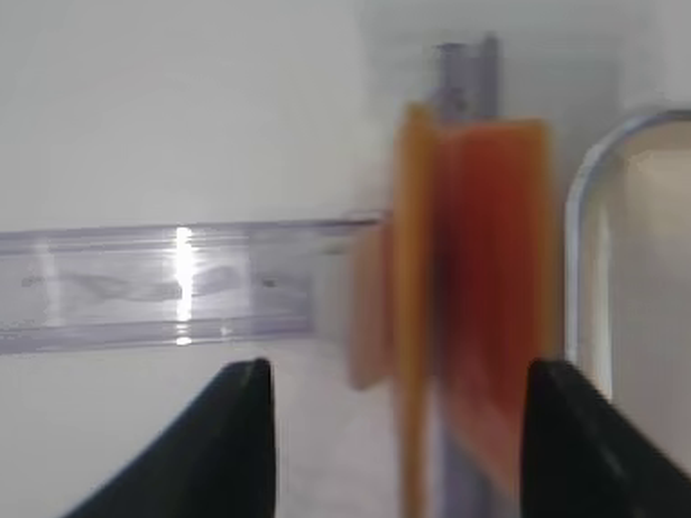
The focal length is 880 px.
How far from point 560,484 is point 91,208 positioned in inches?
7.60

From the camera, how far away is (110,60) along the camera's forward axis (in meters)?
0.256

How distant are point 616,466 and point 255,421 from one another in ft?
0.130

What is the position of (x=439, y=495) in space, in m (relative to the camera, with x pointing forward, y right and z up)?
(0.271, 0.028, -0.071)

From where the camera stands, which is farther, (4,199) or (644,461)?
(4,199)

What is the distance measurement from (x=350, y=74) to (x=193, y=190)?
0.187ft

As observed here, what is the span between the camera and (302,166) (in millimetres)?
259

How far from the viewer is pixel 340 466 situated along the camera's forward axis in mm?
270

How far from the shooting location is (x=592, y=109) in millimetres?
255

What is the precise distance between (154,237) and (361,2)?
91 mm

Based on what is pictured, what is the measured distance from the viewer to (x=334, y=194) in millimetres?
259

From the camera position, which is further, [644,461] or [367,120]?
[367,120]

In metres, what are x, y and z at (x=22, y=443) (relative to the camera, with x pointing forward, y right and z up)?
(0.271, -0.094, -0.053)

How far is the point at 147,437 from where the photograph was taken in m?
0.271

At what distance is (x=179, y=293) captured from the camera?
265 millimetres

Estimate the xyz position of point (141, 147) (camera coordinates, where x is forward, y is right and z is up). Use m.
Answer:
(0.259, -0.059, 0.033)

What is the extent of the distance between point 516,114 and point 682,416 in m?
0.105

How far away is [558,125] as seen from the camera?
256 mm

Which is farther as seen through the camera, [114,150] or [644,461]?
[114,150]

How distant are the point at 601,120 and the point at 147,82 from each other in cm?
13.3

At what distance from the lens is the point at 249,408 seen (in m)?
0.103
